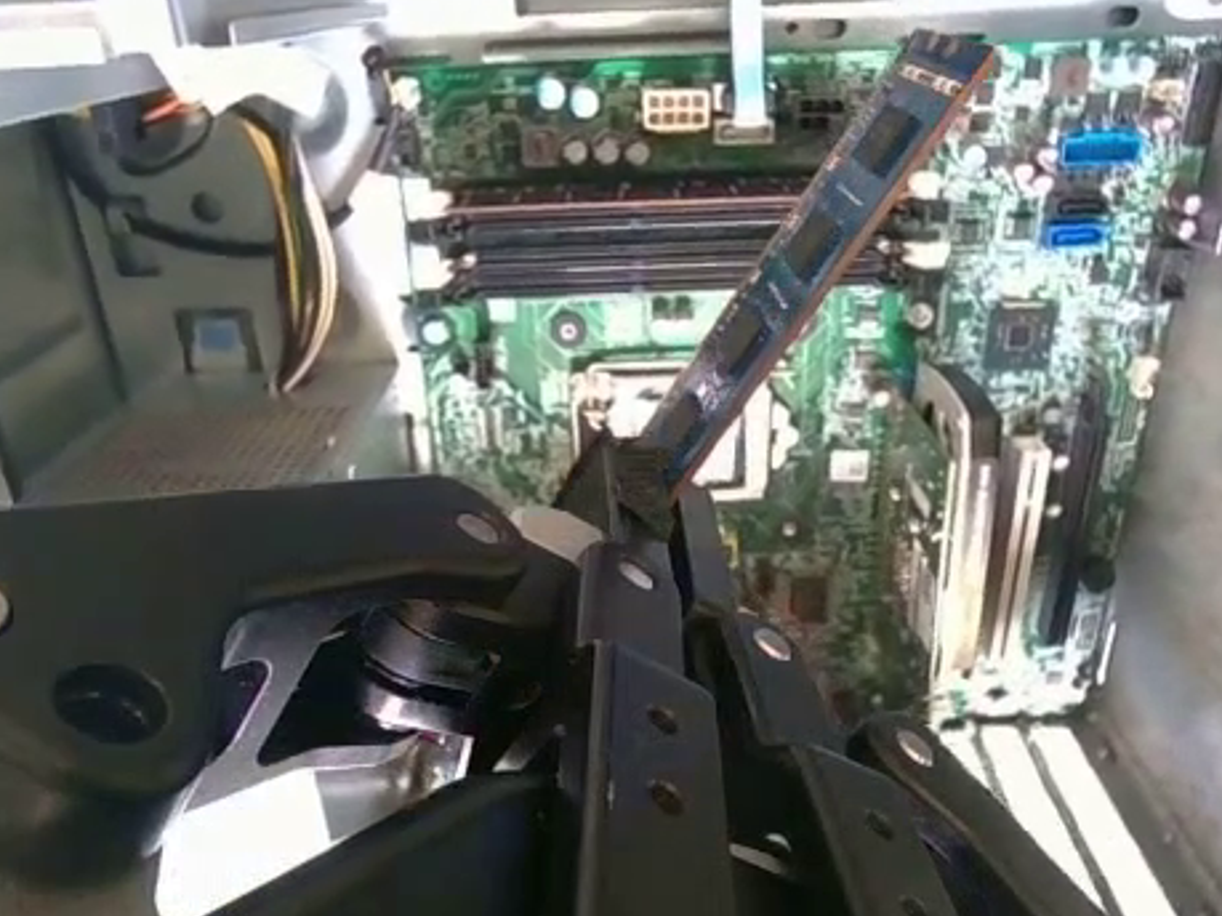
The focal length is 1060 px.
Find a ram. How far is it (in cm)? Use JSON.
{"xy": [837, 211], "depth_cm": 14.3}
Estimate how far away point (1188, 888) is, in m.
0.339
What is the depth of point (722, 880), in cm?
7.6
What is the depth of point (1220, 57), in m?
0.301
